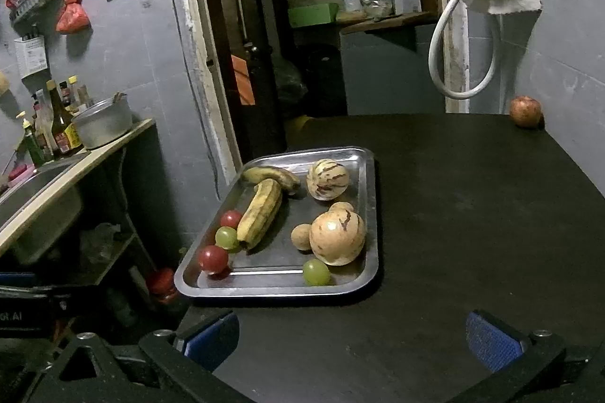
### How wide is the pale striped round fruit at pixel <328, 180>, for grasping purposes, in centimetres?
Roughly 5.2 centimetres.

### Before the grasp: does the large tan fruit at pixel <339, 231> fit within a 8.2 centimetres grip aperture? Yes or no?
Yes

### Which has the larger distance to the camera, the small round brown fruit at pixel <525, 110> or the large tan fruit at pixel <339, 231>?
The more distant is the small round brown fruit.

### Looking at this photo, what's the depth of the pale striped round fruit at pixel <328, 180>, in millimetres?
410 millimetres from the camera.

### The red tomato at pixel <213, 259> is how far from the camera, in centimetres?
Around 33.1 centimetres.

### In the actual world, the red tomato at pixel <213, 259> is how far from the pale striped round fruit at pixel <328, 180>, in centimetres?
It's about 16.2 centimetres.

